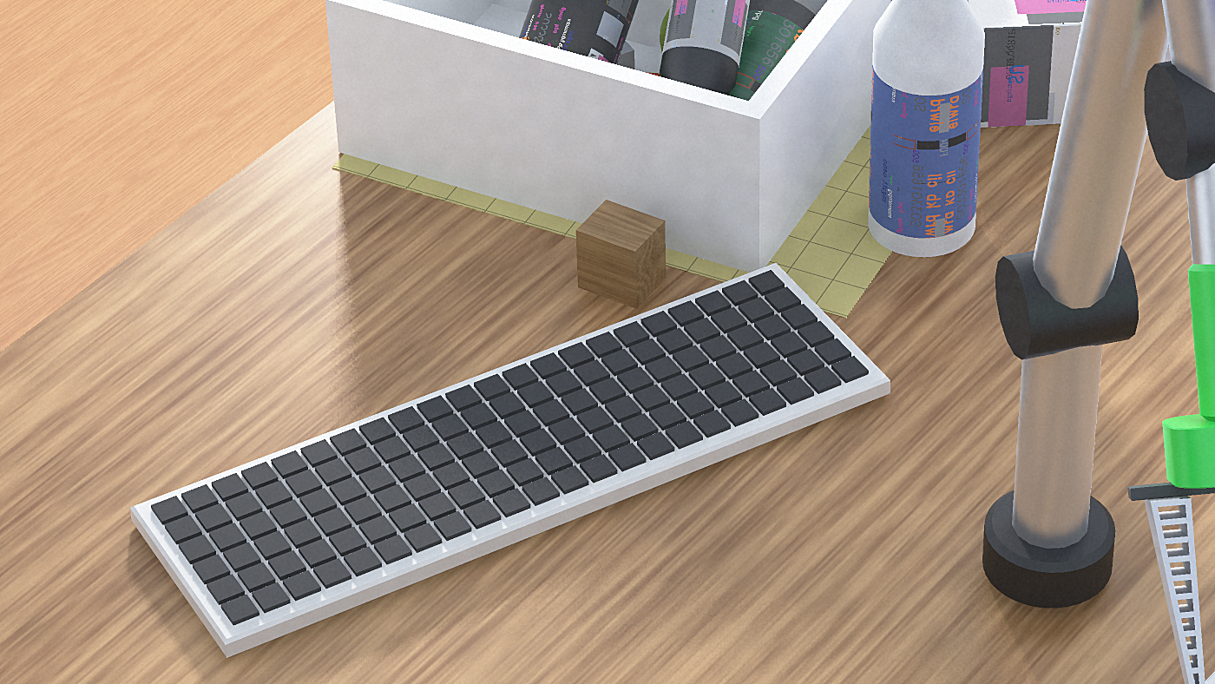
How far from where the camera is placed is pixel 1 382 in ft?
7.36

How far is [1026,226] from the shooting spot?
233.6 centimetres

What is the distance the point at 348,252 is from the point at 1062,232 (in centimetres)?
58.4

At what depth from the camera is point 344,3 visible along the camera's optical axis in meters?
2.33

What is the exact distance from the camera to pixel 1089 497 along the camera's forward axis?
6.734 feet

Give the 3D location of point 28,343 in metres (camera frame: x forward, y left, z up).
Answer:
(2.272, 0.353, -0.001)

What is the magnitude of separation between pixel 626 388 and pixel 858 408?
138 millimetres

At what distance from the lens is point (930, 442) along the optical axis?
2.18 metres

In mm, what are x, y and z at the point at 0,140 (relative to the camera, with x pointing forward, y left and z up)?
(3788, 617, 205)

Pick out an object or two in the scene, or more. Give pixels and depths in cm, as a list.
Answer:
- keyboard (502, 457): 215.5 cm
- block (620, 253): 226.2 cm

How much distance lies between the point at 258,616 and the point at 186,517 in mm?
91

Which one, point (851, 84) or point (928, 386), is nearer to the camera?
point (928, 386)

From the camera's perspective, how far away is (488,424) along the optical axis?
2.18 meters

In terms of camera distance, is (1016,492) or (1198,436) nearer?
(1198,436)

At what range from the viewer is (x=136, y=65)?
152.83 inches

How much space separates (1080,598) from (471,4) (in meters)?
0.67

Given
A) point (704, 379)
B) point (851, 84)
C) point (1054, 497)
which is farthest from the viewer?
point (851, 84)

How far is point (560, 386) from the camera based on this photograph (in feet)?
7.22
